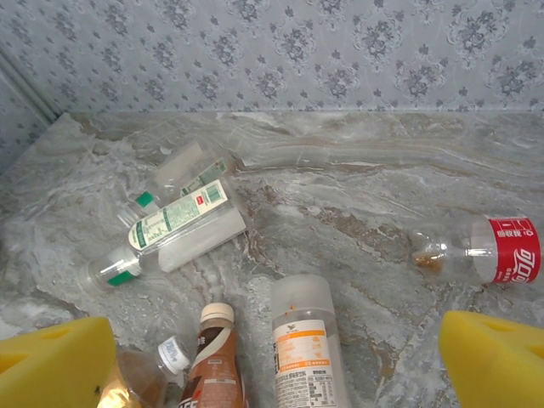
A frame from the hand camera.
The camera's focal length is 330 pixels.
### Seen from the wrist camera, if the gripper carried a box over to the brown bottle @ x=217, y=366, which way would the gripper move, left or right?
left

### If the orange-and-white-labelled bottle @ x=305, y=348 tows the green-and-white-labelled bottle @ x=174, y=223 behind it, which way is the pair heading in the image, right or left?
right

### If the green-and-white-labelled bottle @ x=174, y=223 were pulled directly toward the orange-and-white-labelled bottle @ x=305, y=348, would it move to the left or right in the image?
right

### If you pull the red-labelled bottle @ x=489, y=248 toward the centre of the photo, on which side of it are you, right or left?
left

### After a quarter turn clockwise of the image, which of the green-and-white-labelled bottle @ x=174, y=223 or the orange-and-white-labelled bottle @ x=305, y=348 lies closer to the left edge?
the orange-and-white-labelled bottle

